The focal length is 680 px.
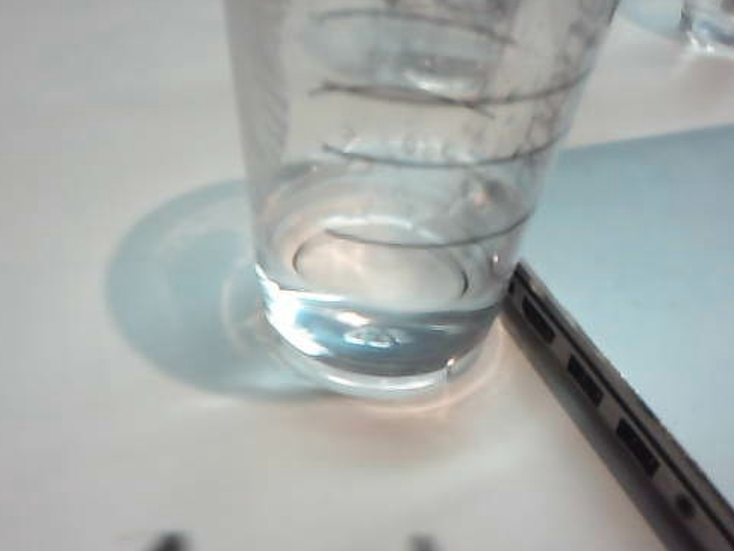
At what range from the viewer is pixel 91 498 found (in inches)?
5.87

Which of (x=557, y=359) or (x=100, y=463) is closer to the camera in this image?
(x=100, y=463)

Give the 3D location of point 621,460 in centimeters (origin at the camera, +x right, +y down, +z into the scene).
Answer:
(6.1, 4.5, 16.6)

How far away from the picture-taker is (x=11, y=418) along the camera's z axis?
16.3 centimetres

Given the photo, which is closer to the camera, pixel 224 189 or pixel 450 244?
pixel 450 244

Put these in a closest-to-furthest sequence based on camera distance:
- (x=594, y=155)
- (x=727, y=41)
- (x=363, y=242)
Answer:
1. (x=363, y=242)
2. (x=594, y=155)
3. (x=727, y=41)

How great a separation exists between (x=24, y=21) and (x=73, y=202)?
16.1cm

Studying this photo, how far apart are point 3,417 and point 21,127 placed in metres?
0.14

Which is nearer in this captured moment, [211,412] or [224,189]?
[211,412]

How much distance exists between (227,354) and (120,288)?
0.04m

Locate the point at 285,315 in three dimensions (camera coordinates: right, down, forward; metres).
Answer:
(-0.021, 0.010, 0.173)

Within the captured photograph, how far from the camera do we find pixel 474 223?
5.66 inches

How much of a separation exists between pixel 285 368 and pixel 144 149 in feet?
0.40

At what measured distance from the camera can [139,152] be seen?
0.26 metres

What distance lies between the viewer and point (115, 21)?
13.70 inches

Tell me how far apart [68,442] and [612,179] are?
18.0 centimetres

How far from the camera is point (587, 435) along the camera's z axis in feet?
0.57

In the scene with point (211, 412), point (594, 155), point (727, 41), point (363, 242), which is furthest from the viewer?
point (727, 41)

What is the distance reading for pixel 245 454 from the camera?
0.527ft

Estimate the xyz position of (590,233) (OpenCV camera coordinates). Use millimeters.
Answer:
(66, -12, 204)

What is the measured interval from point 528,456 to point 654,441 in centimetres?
2.9

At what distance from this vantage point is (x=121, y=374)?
0.577 feet

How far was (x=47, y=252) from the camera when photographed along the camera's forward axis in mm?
210
